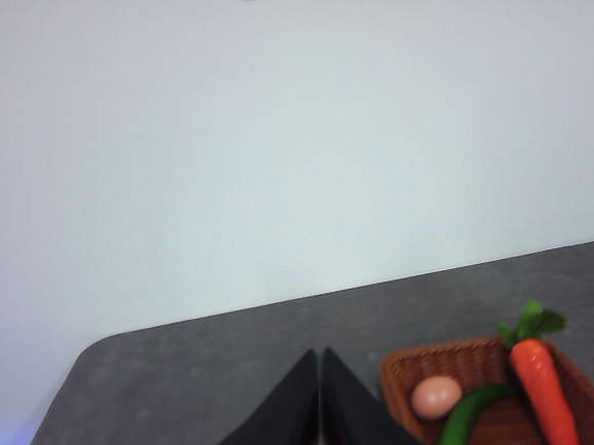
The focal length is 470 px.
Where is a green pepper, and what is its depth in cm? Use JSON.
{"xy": [453, 442], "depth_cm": 44.2}
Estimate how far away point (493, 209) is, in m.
0.808
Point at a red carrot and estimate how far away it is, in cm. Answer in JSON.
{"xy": [532, 361], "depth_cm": 48.4}
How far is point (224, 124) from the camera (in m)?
0.684
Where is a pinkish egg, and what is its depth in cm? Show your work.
Pixel: (435, 395)
Opposite edges: (417, 414), (452, 379)
Apparent size = sqrt((452 - 417)^2 + (414 - 379)^2) = 49 px
Actual size: about 5.4 cm
Distance from the camera = focal length * actual size / apparent size = 470 * 5.4 / 49 = 51.8 cm
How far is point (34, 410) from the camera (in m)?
0.796
